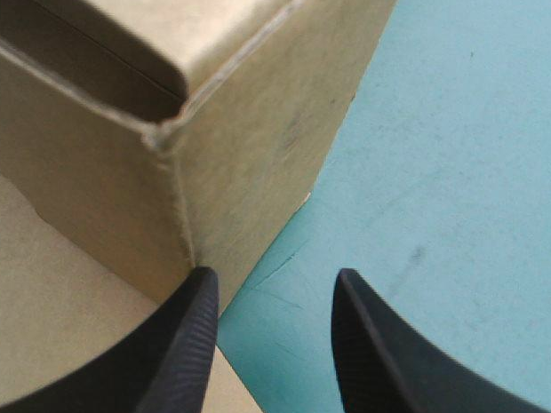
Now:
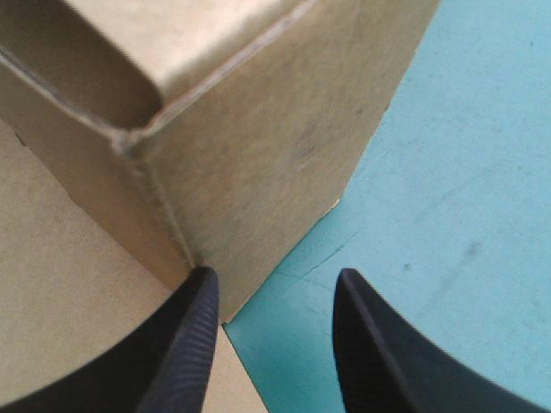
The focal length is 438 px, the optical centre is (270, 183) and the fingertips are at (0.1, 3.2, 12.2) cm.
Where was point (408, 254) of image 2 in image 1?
[356, 260]
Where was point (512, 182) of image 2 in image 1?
[454, 188]
